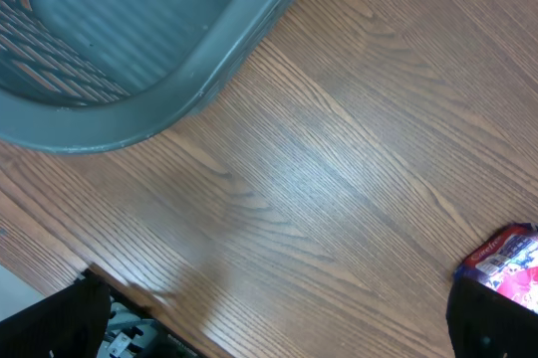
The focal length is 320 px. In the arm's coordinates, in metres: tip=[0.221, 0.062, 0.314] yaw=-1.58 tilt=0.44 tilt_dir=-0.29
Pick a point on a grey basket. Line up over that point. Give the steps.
Grey basket: pixel (123, 64)
Where the gripper would land: (239, 197)
Offset right in the image: about -0.142 m
Offset up in the image: about 0.163 m
Image right, in the arm's axes = (cos(yaw), sin(yaw)) = (cos(-1.58), sin(-1.58)) = (-0.009, -1.000)
Image up, in the arm's axes = (-sin(yaw), cos(yaw)) = (1.000, -0.009)
Move = offset right * image right + offset up * image up = -0.142 * (-0.009, -1.000) + 0.163 * (1.000, -0.009) = (0.164, 0.141) m
Target = tip + move = (0.221, 0.062) + (0.164, 0.141) = (0.385, 0.203) m
Distance to move = sqrt(0.164^2 + 0.141^2) = 0.216 m
Lined up to begin with (within 0.02 m)? 0.216 >= 0.02, so no
